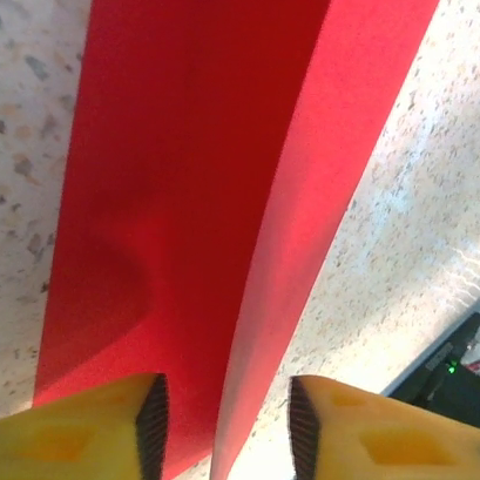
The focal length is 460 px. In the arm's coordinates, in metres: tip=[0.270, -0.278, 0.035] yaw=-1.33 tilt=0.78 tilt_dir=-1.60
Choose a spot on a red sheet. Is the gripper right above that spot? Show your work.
Red sheet: pixel (204, 34)
Going straight down, the gripper lands at: (154, 324)
Gap right in the picture ≈ 0.016 m
Gap up in the picture ≈ 0.063 m
Picture right, in the arm's axes = (cos(yaw), sin(yaw)) = (cos(-1.33), sin(-1.33)) = (0.238, -0.971)
Picture up, in the arm's axes = (-sin(yaw), cos(yaw)) = (0.971, 0.238)
Move = gap right · picture right + gap up · picture up = 0.016 · (0.238, -0.971) + 0.063 · (0.971, 0.238) = (0.065, -0.001) m
Goal = tip + move = (0.270, -0.278) + (0.065, -0.001) = (0.335, -0.279) m
Length of the move = √(0.065² + (-0.001)²) = 0.065 m
Lined up (within 0.02 m)? 0.065 ≥ 0.02, so no
